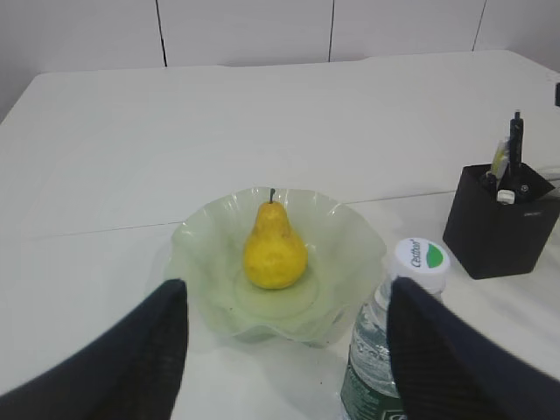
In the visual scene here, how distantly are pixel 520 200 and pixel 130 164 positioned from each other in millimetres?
525

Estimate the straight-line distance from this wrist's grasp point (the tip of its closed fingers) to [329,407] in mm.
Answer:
271

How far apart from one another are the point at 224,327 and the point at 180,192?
0.813 ft

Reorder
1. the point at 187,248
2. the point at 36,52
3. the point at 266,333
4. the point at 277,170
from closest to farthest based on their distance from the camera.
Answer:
the point at 266,333
the point at 187,248
the point at 277,170
the point at 36,52

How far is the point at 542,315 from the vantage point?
432mm

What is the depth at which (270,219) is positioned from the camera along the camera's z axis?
16.80 inches

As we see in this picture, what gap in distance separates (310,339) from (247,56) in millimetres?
803

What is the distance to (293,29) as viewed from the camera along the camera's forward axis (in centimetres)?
101.6

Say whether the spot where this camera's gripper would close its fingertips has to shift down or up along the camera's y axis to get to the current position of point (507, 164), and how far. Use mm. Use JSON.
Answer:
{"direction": "up", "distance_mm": 66}

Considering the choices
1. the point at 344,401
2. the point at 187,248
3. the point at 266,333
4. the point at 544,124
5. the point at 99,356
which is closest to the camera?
the point at 99,356

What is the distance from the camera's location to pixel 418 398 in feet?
0.322

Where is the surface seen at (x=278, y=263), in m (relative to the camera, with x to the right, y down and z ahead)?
(-0.002, 0.067, 0.420)

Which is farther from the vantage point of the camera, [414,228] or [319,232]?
[414,228]

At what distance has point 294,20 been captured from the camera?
1004 millimetres

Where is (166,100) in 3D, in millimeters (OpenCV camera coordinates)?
(-229, -192, 870)

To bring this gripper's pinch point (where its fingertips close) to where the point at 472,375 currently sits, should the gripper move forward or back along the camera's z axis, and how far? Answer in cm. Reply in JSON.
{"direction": "back", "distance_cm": 4.7}

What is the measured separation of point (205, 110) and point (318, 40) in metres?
0.381

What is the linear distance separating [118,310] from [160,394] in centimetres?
36.5

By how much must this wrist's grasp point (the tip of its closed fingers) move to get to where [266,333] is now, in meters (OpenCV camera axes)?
(-0.015, 0.097, 0.280)

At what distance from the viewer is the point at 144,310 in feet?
0.321

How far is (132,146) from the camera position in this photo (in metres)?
0.710

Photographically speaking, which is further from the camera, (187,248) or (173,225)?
(173,225)

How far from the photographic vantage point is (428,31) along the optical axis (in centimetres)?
108.4

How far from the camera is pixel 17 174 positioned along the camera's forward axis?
0.631 metres

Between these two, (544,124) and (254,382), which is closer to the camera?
(254,382)

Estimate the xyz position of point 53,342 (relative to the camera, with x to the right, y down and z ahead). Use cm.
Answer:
(-20.7, 13.5, 39.7)

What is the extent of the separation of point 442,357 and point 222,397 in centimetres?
31.2
